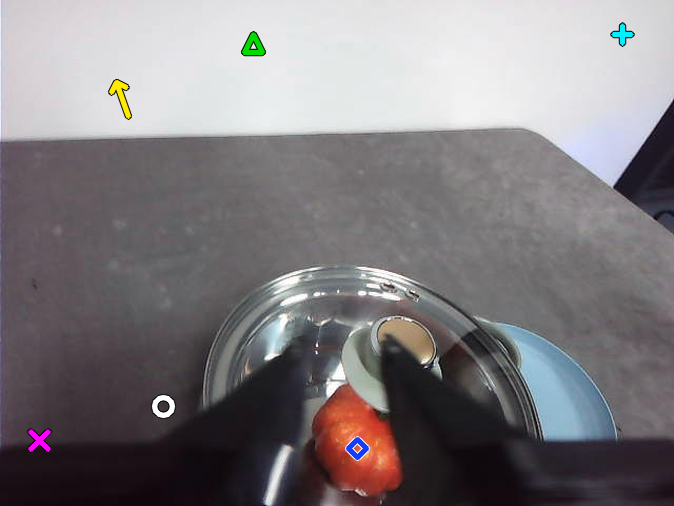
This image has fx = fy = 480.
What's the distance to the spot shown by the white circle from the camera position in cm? Roughly 43.1 cm
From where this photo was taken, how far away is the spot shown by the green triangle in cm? Roughly 71.6 cm
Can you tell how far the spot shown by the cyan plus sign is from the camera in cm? Roughly 106.4 cm
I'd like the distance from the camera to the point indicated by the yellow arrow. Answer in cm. Roughly 66.7 cm
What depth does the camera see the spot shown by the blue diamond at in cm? Roughly 33.3 cm
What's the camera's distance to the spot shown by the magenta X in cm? Roughly 38.7 cm
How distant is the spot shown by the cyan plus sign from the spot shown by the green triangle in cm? Roughly 84.8 cm
